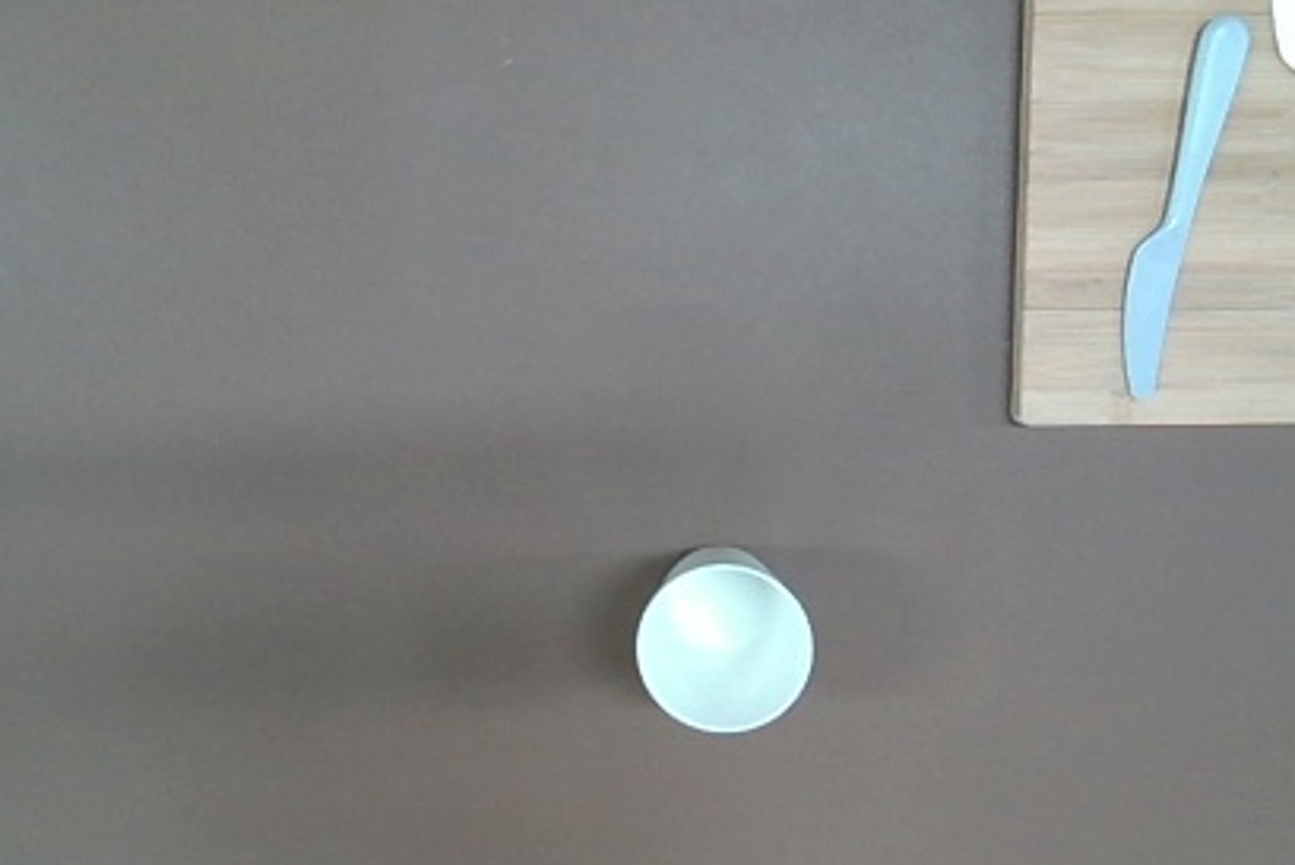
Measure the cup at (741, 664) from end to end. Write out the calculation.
Actual size ≈ 7.7 cm
Edge pixels: (663, 586), (784, 707)
Apparent size = √((784 − 663)² + (707 − 586)²) = 171 px
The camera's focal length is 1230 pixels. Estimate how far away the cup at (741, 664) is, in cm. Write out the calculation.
Distance = focal length × actual size / apparent size = 1230 × 7.7 / 171 = 55.4 cm
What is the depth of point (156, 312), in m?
0.587
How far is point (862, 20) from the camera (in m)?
0.562
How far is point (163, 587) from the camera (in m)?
0.611
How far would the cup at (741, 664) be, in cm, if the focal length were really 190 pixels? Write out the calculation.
Distance = focal length × actual size / apparent size = 190 × 7.7 / 171 = 8.6 cm
